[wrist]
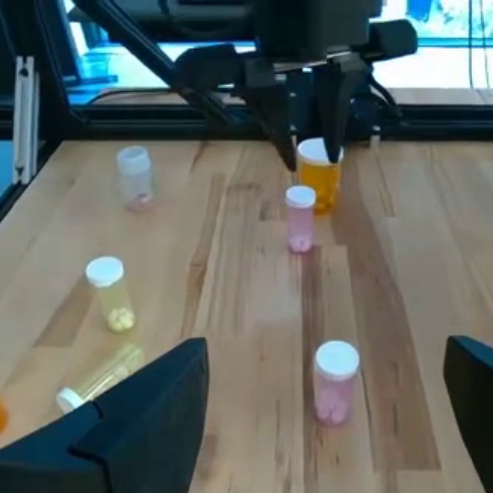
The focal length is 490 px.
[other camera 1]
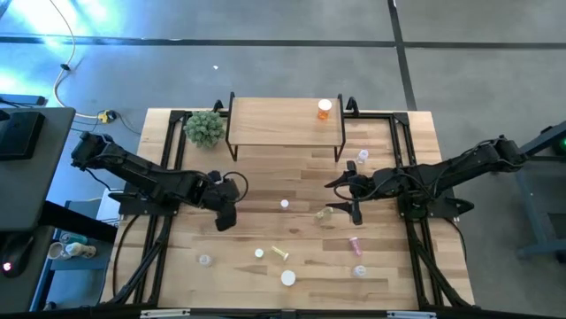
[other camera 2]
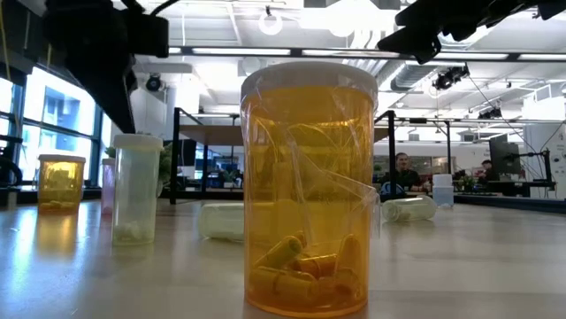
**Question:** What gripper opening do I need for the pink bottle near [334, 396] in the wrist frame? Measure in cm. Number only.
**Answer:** 2.6

